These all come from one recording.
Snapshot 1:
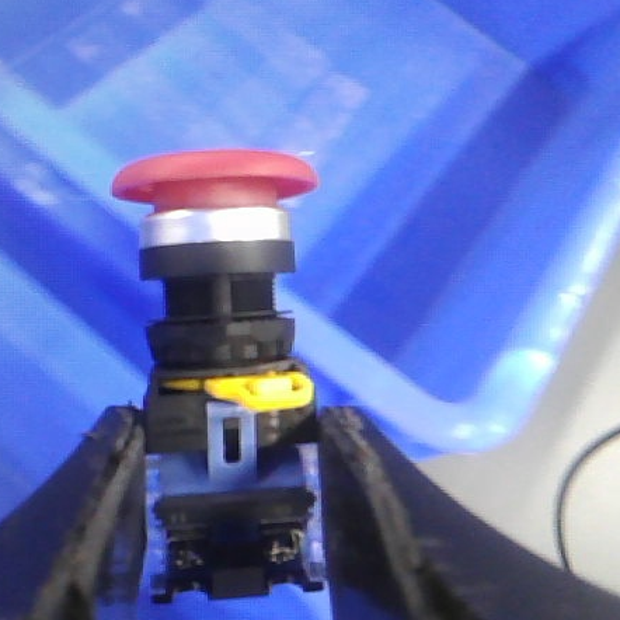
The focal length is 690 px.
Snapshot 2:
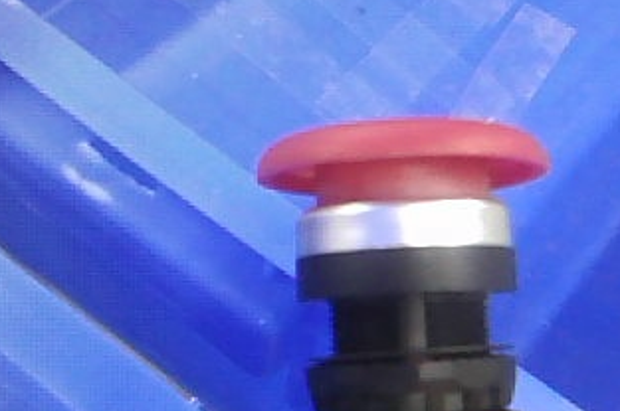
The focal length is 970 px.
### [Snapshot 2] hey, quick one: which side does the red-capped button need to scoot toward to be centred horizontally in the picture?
left

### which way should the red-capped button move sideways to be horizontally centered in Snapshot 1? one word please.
right

